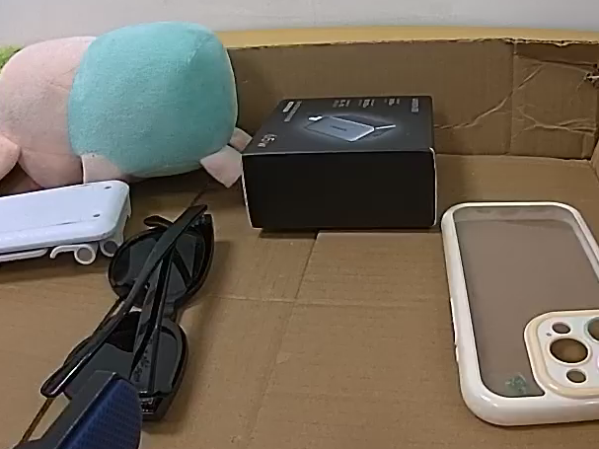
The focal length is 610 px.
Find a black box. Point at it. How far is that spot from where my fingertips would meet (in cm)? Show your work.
Where the fingertips would meet: at (389, 365), depth ≈ 12.9 cm
Black box: at (325, 163), depth ≈ 30.4 cm
Ahead = object depth - fingertip depth = 30.4 - 12.9 = 17.5 cm
Right of the fingertips ≈ -3.1 cm
Down from the fingertips ≈ -5.4 cm
Distance = √(ahead² + right² + down²) = √(17.5² + (-3.1)² + (-5.4)²) = 18.6 cm
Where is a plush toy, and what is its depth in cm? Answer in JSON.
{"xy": [138, 101], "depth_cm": 32.0}
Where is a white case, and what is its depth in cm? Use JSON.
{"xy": [78, 221], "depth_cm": 28.6}
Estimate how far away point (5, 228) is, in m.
0.283
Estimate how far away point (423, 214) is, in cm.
31.3
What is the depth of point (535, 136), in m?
0.400
